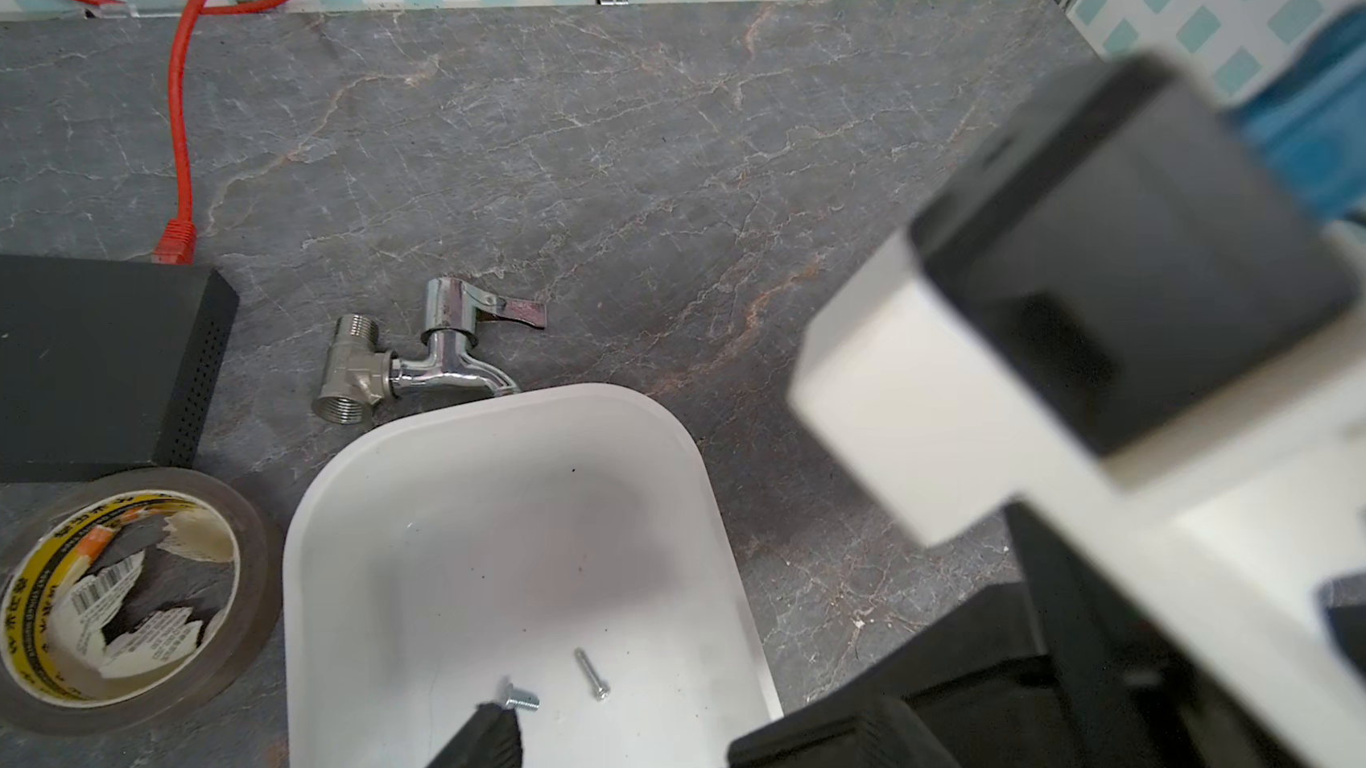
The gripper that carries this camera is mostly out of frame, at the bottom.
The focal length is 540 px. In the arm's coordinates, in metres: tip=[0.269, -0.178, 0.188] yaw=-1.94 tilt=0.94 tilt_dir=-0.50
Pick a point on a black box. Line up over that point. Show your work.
Black box: pixel (52, 365)
Going straight down, the gripper lands at: (614, 722)
Error right in the picture ≈ -0.260 m
Error up in the picture ≈ 0.134 m
Picture right, in the arm's axes = (cos(yaw), sin(yaw)) = (cos(-1.94), sin(-1.94)) = (-0.361, -0.933)
Picture up, in the arm's axes = (-sin(yaw), cos(yaw)) = (0.933, -0.361)
Move = error right · picture right + error up · picture up = -0.260 · (-0.361, -0.933) + 0.134 · (0.933, -0.361) = (0.219, 0.194) m
Target = tip + move = (0.269, -0.178) + (0.219, 0.194) = (0.488, 0.016) m
Length of the move = √(0.219² + 0.194²) = 0.293 m
Lined up already (within 0.02 m)? 0.293 ≥ 0.02, so no
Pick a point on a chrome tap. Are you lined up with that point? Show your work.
Chrome tap: pixel (419, 365)
Going straight down, the gripper lands at: (614, 722)
Error right in the picture ≈ -0.111 m
Error up in the picture ≈ 0.156 m
Picture right, in the arm's axes = (cos(yaw), sin(yaw)) = (cos(-1.94), sin(-1.94)) = (-0.361, -0.933)
Picture up, in the arm's axes = (-sin(yaw), cos(yaw)) = (0.933, -0.361)
Move = error right · picture right + error up · picture up = -0.111 · (-0.361, -0.933) + 0.156 · (0.933, -0.361) = (0.186, 0.047) m
Target = tip + move = (0.269, -0.178) + (0.186, 0.047) = (0.455, -0.131) m
Length of the move = √(0.186² + 0.047²) = 0.192 m
Lined up (within 0.02 m)? 0.192 ≥ 0.02, so no
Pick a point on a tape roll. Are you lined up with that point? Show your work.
Tape roll: pixel (117, 596)
Going straight down, the gripper lands at: (614, 722)
Error right in the picture ≈ -0.207 m
Error up in the picture ≈ 0.043 m
Picture right, in the arm's axes = (cos(yaw), sin(yaw)) = (cos(-1.94), sin(-1.94)) = (-0.361, -0.933)
Picture up, in the arm's axes = (-sin(yaw), cos(yaw)) = (0.933, -0.361)
Move = error right · picture right + error up · picture up = -0.207 · (-0.361, -0.933) + 0.043 · (0.933, -0.361) = (0.115, 0.178) m
Target = tip + move = (0.269, -0.178) + (0.115, 0.178) = (0.384, 0.000) m
Length of the move = √(0.115² + 0.178²) = 0.212 m
Lined up (within 0.02 m)? 0.212 ≥ 0.02, so no
